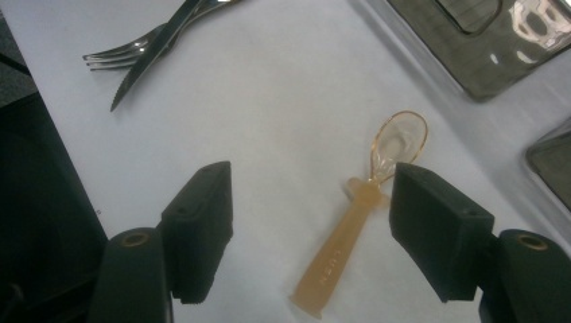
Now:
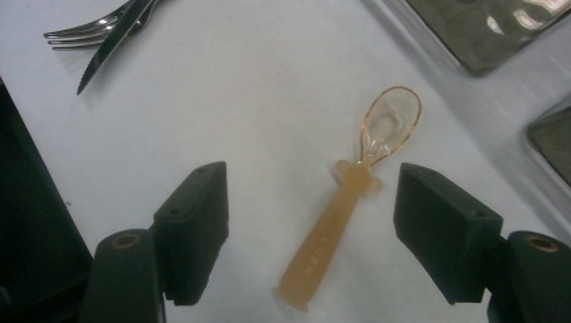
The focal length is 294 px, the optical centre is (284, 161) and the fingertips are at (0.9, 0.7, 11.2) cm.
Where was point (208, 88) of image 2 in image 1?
[229, 107]
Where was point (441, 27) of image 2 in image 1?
[445, 56]
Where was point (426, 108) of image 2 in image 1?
[432, 130]
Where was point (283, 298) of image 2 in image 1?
[298, 305]
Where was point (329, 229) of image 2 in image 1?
[341, 241]
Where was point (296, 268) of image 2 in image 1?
[311, 277]
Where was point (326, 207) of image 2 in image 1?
[339, 221]
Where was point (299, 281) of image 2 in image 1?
[313, 290]
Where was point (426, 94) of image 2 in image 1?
[432, 117]
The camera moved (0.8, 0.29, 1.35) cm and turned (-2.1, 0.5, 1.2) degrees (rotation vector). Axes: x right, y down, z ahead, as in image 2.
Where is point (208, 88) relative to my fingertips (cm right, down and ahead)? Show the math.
Same point in image 1: (229, 107)
Lens distortion: small
With the camera's turn undone = (229, 107) rotated by (2.1, -0.5, -1.2) degrees = (225, 97)
Parallax in x = 225 - 208 = 17 px
Pixels from centre = 225 - 284 = -59 px
Depth = (focal length * move right - pixels from centre * move ahead) / parallax = (294 * 0.8 - (-59) * 1.35) / 17 = (235.2 - (-79.65)) / 17 = 314.85 / 17 = 18.5 cm
Right of the camera = (x - centre x) * depth / focal length = (208 - 284) * 18.5 / 294 = -4.8 cm
Down from the camera = (y - centre y) * depth / focal length = (88 - 161) * 18.5 / 294 = -4.6 cm
From the fingertips = (right, down, depth) - fingertips = (-4.8, -4.6, 18.5) - (0.9, 0.7, 11.2) = (-5.7, -5.3, 7.3) cm
Would the fingertips close on that exact spot? no
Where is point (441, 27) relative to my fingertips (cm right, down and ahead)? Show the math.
Same point in image 1: (445, 56)
Lens distortion: small
With the camera's turn undone = (445, 56) rotated by (2.1, -0.5, -1.2) degrees = (442, 41)
Parallax in y = 41 - 27 = 14 px
Pixels from centre = 41 - 161 = -120 px
Depth = (focal length * move down - pixels from centre * move ahead) / parallax = (294 * 0.29 - (-120) * 1.35) / 14 = (85.26 - (-162)) / 14 = 247.26 / 14 = 17.7 cm
Right of the camera = (x - centre x) * depth / focal length = (441 - 284) * 17.7 / 294 = 9.5 cm
Down from the camera = (y - centre y) * depth / focal length = (27 - 161) * 17.7 / 294 = -8.1 cm
From the fingertips = (right, down, depth) - fingertips = (9.5, -8.1, 17.7) - (0.9, 0.7, 11.2) = (8.6, -8.8, 6.5) cm
Would the fingertips close on that exact spot? no
